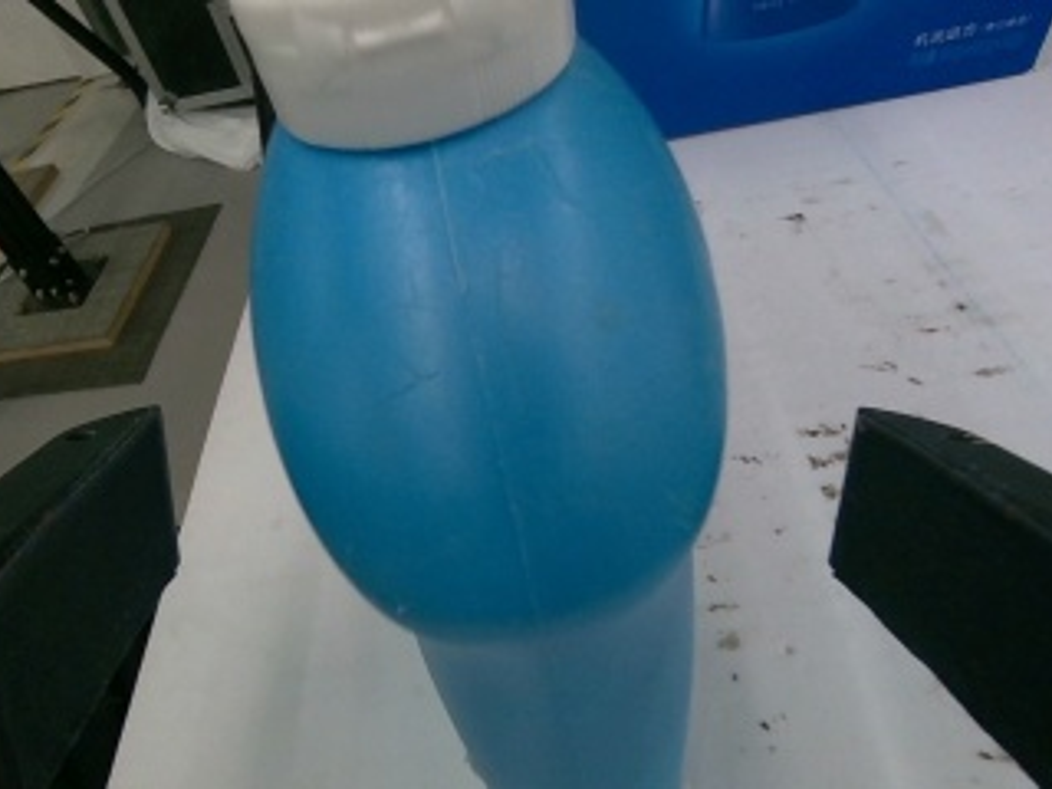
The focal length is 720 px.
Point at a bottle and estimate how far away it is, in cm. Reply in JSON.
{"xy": [481, 363], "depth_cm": 6.5}
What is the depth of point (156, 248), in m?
1.65
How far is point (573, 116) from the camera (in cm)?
6.7
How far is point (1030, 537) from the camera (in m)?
0.07
